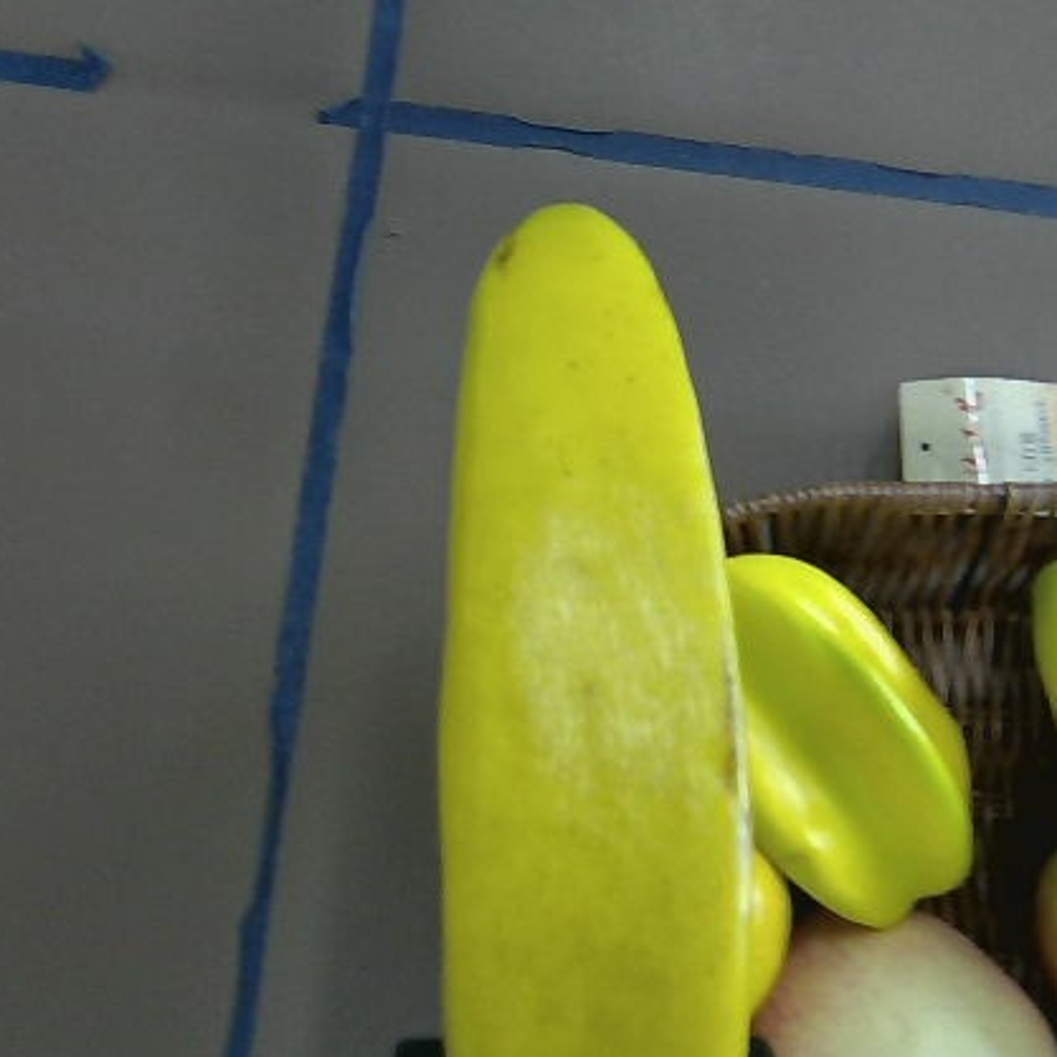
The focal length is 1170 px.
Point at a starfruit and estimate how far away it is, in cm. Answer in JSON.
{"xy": [852, 733], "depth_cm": 28.9}
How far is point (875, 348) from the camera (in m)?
0.367
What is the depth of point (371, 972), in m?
0.360
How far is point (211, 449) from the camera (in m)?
0.372
